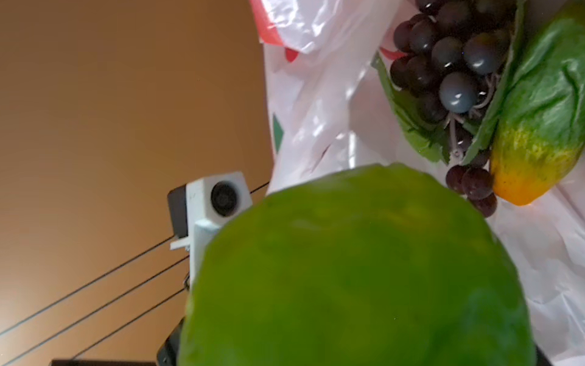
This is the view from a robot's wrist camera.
depth check: the spot at pixel [349, 66] beyond the spot at pixel [109, 73]? Answer yes or no.
No.

In this photo, does the spot at pixel [568, 134] lie less than 10 cm from the point the shot was taken from? Answer yes or no.
No.

Length of the straight line joining the spot at pixel [349, 66] and the spot at pixel [42, 194], in cm? Answer in a sentence.
The segment joining the spot at pixel [349, 66] and the spot at pixel [42, 194] has a length of 55 cm.

